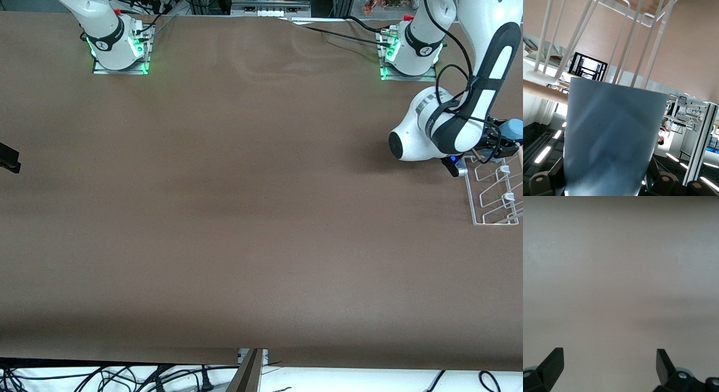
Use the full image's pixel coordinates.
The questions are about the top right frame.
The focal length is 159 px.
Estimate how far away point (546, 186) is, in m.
0.097
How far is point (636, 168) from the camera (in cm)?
11.2
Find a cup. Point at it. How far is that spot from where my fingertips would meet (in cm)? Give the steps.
Where the fingertips would meet: pixel (607, 159), depth ≈ 16.4 cm
Cup: pixel (612, 139), depth ≈ 10.1 cm
Ahead = object depth - fingertip depth = 10.1 - 16.4 = -6.3 cm
Right of the fingertips ≈ 0.7 cm
Down from the fingertips ≈ -3.7 cm
Straight-line distance = √(ahead² + right² + down²) = √((-6.3)² + 0.7² + (-3.7)²) = 7.3 cm
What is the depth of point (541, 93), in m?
0.160
